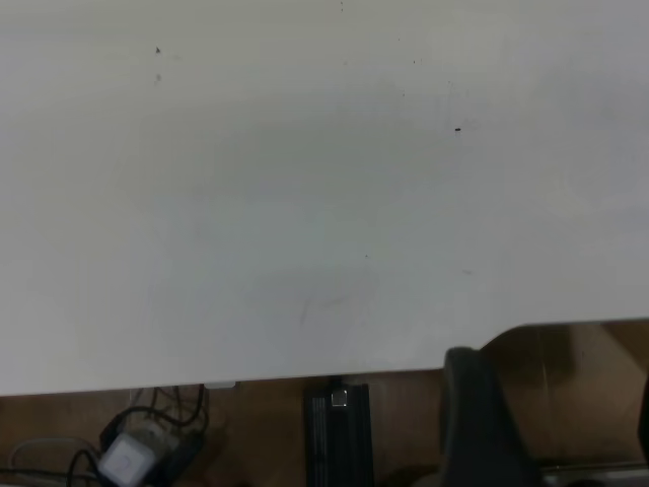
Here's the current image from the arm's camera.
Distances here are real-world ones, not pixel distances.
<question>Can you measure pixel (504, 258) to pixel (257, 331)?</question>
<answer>6 inches</answer>
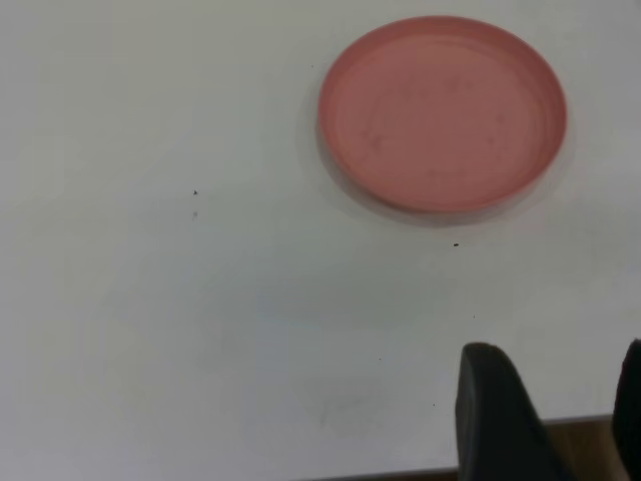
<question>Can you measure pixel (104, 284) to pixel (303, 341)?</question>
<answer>6 inches</answer>
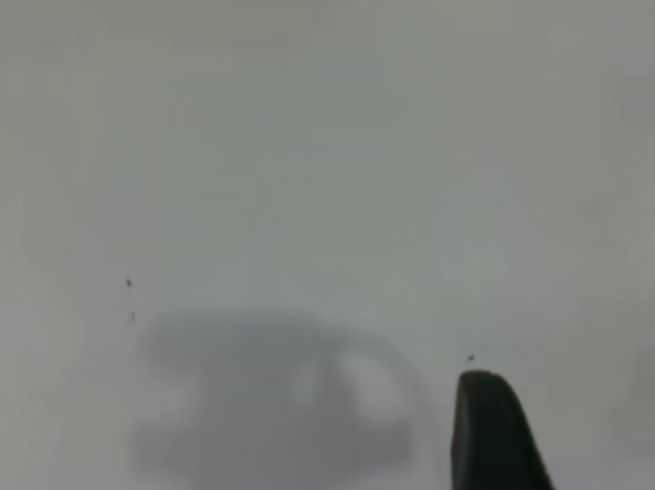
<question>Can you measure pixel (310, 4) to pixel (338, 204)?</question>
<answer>5 inches</answer>
